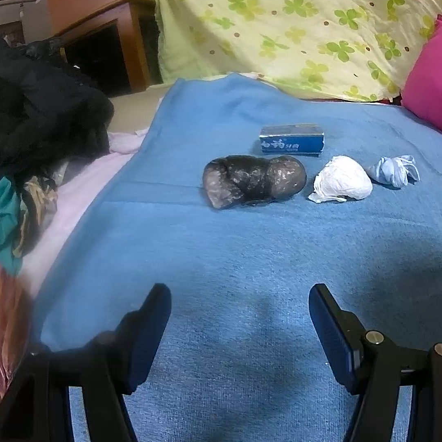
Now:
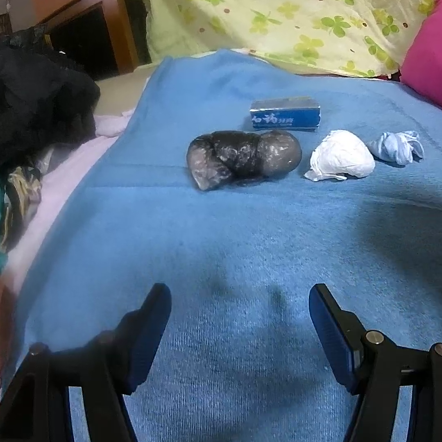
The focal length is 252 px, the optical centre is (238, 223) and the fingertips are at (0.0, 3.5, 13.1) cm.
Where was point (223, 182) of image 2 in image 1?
[235, 202]
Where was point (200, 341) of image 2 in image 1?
[215, 340]
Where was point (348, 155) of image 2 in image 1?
[347, 179]
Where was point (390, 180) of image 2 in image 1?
[386, 202]
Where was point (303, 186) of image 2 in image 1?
[308, 207]
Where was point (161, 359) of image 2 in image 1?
[178, 357]
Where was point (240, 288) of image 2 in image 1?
[251, 295]
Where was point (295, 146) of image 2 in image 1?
[300, 171]
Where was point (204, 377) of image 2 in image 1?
[218, 372]
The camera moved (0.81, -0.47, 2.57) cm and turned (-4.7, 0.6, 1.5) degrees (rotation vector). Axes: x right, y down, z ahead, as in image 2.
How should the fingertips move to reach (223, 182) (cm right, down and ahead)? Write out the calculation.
Match in image 1: (235, 202)
Lens distortion: small
With the camera's turn undone = (235, 202) rotated by (4.7, -0.6, -1.5) degrees = (231, 181)
Disparity in x = 231 − 223 = 8 px, too small to triangulate
Depth by eye ≈ 24.3 cm
Right of the camera = (x − centre x) × depth ÷ focal length = (223 − 238) × 24.3 ÷ 252 = -1.4 cm
Down from the camera = (y − centre y) × depth ÷ focal length = (182 − 223) × 24.3 ÷ 252 = -4.0 cm
From the fingertips = (right, down, depth) − fingertips = (-1.4, -4.0, 24.3) − (0.0, 3.5, 13.1) = (-1.4, -7.5, 11.2) cm
Is that point where the fingertips would close? no
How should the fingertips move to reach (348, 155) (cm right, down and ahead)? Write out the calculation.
Match in image 1: (347, 179)
Lens distortion: too large to triangulate
Depth by eye ≈ 22.6 cm
Right of the camera ≈ 10.9 cm
Down from the camera ≈ -6.8 cm
From the fingertips = (right, down, depth) − fingertips = (10.9, -6.8, 22.6) − (0.0, 3.5, 13.1) = (10.9, -10.3, 9.5) cm
Is that point where the fingertips would close? no
